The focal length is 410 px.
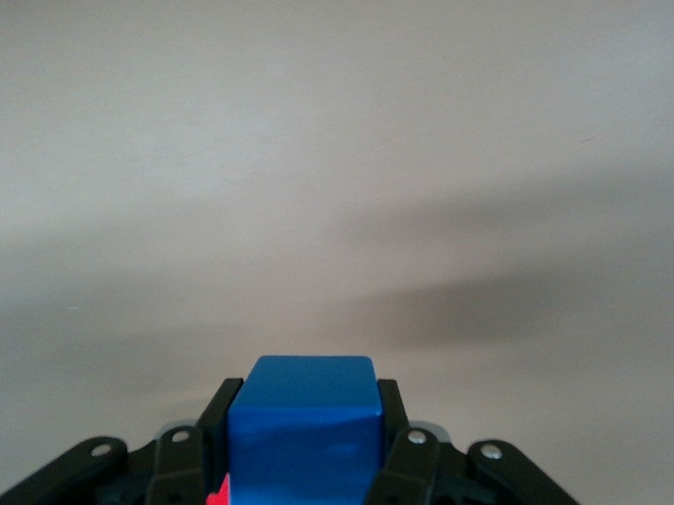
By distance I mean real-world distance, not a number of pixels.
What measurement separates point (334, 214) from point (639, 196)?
0.238 meters

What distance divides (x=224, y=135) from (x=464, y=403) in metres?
0.310

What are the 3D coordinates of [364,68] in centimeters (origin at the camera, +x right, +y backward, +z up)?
(1.9, -31.1, 14.2)

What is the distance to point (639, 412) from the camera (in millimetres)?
349

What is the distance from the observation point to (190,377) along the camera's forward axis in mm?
379

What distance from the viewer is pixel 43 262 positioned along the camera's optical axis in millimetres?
368

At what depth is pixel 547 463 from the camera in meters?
0.367

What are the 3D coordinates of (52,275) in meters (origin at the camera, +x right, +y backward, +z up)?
(-0.264, -0.370, -0.019)

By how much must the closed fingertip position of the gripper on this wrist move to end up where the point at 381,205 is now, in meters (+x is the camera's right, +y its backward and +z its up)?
(0.045, -0.168, 0.099)

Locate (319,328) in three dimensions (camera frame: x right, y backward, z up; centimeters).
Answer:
(-1.8, -35.8, -6.6)

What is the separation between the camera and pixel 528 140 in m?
0.311

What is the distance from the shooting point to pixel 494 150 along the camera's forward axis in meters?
0.315

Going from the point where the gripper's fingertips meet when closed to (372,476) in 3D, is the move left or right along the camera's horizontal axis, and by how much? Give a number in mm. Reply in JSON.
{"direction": "right", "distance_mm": 21}

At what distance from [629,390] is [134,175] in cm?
46.1

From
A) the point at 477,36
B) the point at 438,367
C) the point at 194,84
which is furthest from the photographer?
the point at 438,367

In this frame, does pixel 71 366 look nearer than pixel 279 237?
No

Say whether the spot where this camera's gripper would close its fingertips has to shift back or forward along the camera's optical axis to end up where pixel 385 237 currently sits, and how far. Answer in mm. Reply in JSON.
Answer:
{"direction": "forward", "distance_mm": 173}

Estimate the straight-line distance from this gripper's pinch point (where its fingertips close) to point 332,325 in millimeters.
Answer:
193

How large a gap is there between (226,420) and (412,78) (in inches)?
10.84

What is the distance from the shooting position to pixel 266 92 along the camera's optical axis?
1.053ft

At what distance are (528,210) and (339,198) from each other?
150mm

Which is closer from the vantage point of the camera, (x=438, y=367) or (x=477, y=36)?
(x=477, y=36)

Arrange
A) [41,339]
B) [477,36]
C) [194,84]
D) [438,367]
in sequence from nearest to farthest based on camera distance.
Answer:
1. [477,36]
2. [194,84]
3. [438,367]
4. [41,339]

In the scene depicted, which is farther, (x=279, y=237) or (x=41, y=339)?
(x=41, y=339)

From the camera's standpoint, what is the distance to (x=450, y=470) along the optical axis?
0.352 feet

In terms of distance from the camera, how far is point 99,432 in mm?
401

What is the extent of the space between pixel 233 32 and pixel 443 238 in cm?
23.2
